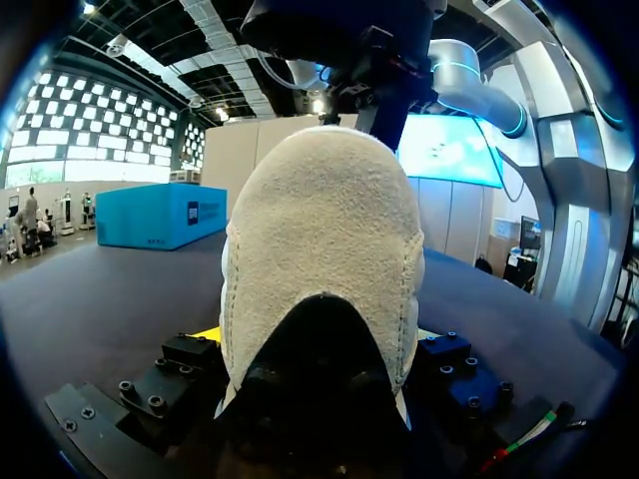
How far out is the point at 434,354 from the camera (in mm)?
60

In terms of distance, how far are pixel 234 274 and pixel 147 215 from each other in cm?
44.8

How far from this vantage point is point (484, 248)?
2.207m

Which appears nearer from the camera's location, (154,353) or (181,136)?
(154,353)

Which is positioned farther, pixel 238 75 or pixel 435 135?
pixel 238 75

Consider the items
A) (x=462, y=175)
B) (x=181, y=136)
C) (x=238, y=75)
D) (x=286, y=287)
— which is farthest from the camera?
(x=181, y=136)

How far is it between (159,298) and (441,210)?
2.605 m

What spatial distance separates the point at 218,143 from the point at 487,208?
11.967 ft

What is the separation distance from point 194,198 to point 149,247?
6.54 inches

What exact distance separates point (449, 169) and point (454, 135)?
34.9cm

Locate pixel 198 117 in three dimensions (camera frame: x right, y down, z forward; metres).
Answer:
(-3.587, -3.816, 4.737)

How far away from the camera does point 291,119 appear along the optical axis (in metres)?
2.146

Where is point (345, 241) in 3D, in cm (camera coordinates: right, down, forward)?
(0.7, -0.1, 5.5)

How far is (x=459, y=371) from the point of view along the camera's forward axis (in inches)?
1.98

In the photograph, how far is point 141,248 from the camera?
35.1 cm

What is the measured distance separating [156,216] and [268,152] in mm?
2200

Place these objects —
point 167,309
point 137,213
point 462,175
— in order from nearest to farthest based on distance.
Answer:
point 167,309 < point 137,213 < point 462,175

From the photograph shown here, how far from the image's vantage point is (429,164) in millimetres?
1636

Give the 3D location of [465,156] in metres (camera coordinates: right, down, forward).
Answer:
(1.330, -0.794, 1.434)

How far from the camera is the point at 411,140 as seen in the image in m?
1.689

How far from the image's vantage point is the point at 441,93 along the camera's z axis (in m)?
0.321

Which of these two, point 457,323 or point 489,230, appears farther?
point 489,230

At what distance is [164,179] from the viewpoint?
455.0 centimetres
